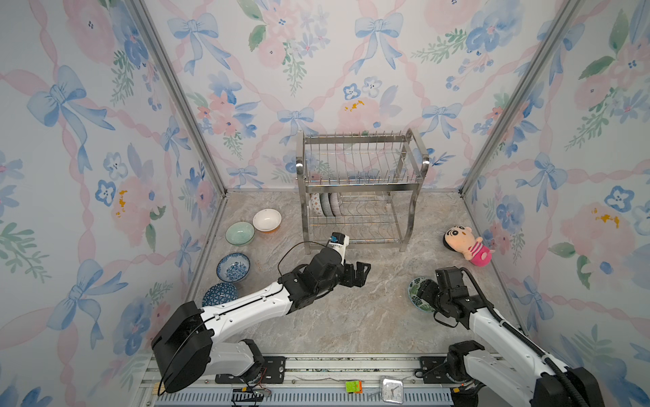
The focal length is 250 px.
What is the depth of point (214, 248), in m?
1.04
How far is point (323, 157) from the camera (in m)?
1.15
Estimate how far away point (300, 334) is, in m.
0.82
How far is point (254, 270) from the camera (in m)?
0.97
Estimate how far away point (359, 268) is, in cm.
69.5
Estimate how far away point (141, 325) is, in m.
0.73
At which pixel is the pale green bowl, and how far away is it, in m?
(238, 233), 1.039 m
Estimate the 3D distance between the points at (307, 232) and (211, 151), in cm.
58.1
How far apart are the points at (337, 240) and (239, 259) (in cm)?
45.6
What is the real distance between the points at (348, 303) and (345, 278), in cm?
23.3
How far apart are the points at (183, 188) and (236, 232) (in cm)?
25.6
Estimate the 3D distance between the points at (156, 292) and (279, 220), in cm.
47.5
